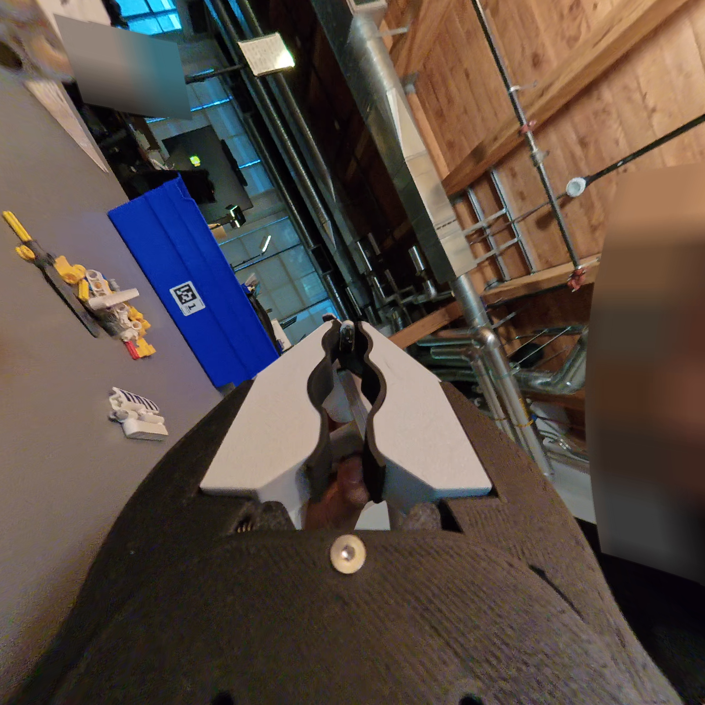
Q1. Looking at this photo, would you say pixel x=461, y=374 is nearer to the camera than pixel x=546, y=320? Answer in JSON.
A1. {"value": false}

Q2. Looking at this photo, would you say pixel x=80, y=341 is nearer to the camera than pixel x=398, y=43? Answer in JSON.
A2. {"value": true}

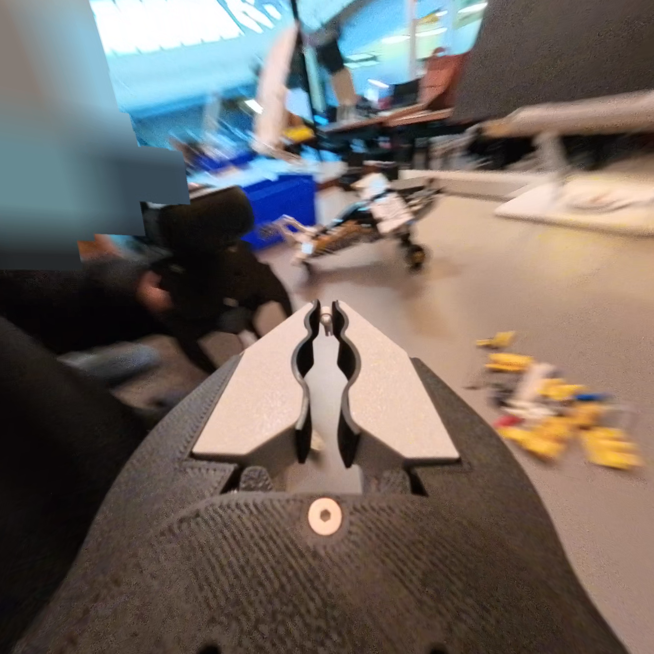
Q3. Looking at this photo, would you say pixel x=141, y=103 is nearer to the camera than pixel x=543, y=220? Answer in JSON.
A3. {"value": false}

Q4. Looking at this photo, would you say pixel x=459, y=126 is nearer to the camera than pixel x=253, y=367? Answer in JSON.
A4. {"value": false}

